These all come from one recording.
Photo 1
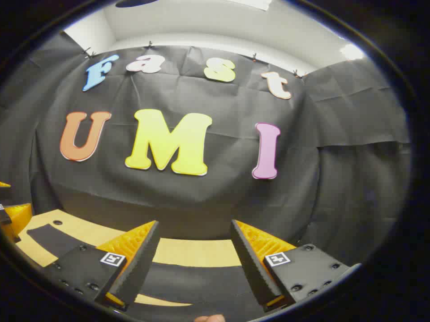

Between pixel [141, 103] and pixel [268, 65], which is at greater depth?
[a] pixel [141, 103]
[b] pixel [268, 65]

b

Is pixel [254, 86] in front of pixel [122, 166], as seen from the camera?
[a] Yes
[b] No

b

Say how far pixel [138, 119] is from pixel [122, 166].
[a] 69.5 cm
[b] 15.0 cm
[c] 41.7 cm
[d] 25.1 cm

d

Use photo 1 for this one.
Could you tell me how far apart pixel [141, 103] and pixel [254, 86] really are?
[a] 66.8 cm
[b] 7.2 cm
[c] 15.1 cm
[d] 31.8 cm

a

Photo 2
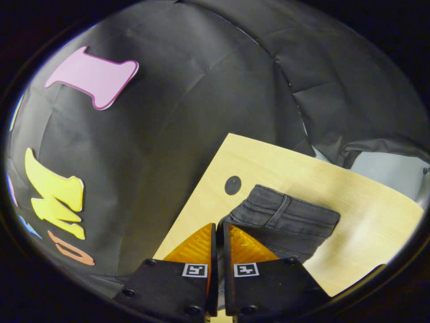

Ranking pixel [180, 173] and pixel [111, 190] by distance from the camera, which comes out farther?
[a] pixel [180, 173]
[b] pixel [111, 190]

a

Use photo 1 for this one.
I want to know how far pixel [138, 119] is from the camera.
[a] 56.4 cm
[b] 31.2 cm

a

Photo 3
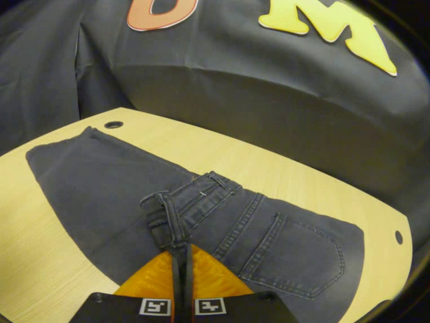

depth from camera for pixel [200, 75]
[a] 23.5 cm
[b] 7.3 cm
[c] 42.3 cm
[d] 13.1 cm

c

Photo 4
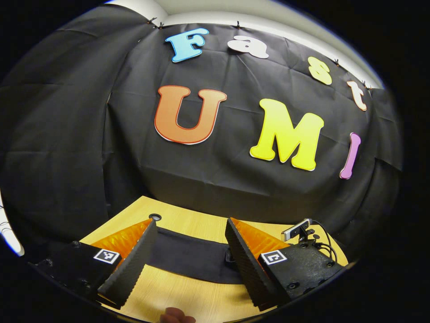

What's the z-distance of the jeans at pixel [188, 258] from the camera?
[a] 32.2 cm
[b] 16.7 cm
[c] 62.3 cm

a

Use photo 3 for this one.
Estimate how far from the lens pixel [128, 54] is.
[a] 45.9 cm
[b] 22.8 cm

a

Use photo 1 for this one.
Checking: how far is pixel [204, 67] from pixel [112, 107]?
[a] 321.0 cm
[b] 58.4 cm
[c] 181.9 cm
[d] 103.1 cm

b

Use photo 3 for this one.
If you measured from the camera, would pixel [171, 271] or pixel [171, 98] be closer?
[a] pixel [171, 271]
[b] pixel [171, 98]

a

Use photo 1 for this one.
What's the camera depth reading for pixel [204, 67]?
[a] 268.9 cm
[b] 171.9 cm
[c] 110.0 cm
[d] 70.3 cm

d

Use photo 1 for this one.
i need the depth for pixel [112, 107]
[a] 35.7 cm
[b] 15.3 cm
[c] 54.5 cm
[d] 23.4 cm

c

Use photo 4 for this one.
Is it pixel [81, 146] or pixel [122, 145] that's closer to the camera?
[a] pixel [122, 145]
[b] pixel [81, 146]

b

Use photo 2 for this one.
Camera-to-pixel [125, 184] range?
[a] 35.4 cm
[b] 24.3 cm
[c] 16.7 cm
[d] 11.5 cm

a

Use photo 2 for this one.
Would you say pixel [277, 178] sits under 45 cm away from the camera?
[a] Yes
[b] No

a

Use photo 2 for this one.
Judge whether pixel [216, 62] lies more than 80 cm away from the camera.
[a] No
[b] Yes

a

